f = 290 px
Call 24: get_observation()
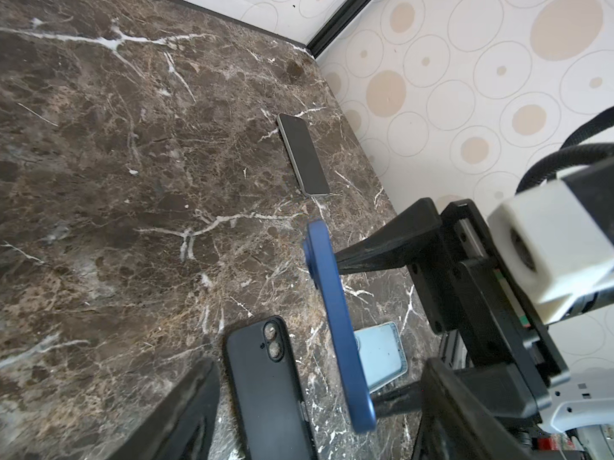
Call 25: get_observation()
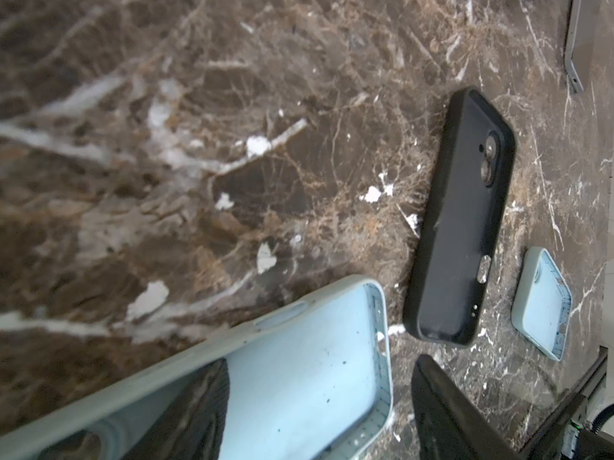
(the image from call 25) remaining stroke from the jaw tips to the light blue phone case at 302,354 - 2.0 centimeters.
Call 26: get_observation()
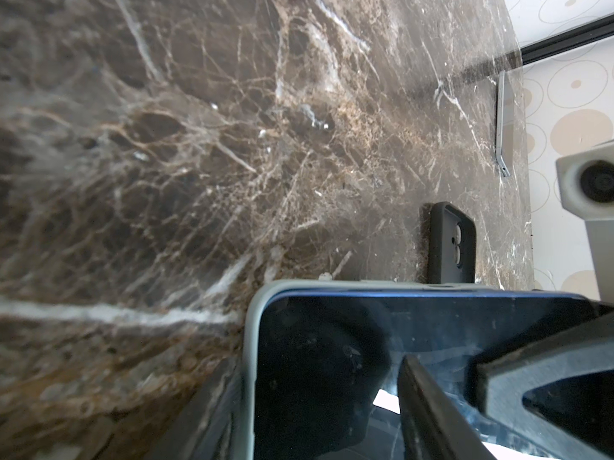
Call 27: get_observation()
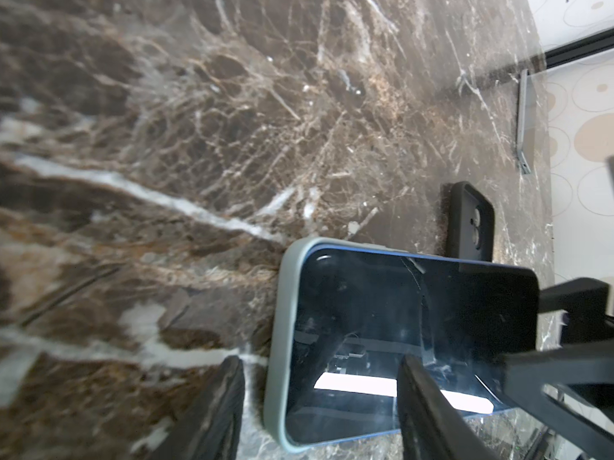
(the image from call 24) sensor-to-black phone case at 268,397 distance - 28.3 centimeters.
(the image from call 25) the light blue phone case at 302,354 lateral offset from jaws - 0.6 centimeters left.
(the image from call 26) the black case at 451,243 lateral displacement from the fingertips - 11.9 centimeters right.
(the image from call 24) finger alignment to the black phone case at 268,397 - 4.8 centimeters left and 19.4 centimeters down.
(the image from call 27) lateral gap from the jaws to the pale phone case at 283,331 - 1.2 centimeters left.
